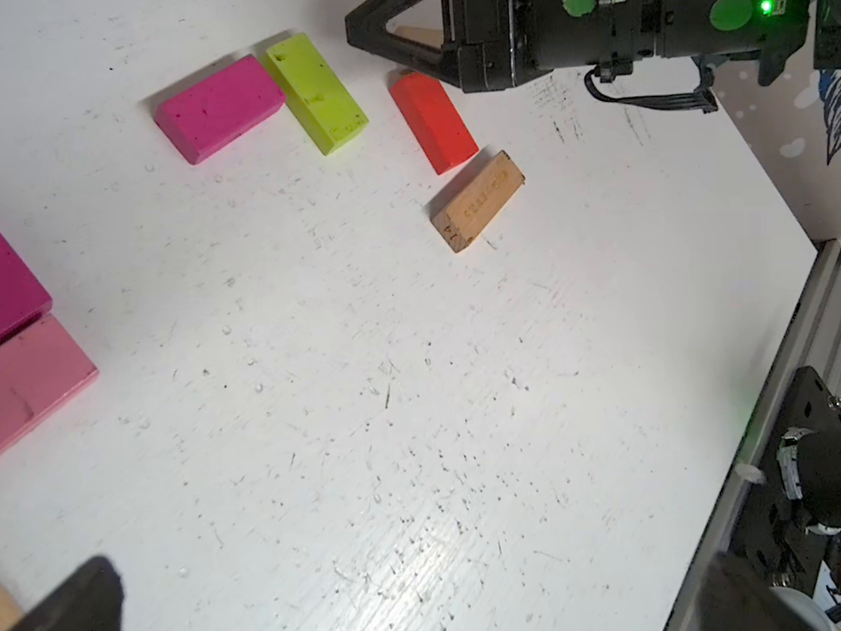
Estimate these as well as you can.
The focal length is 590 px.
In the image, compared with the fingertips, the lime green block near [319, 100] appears higher.
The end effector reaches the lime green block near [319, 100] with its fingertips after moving 1.9 inches left, 0.4 inches up and 10.1 inches forward.
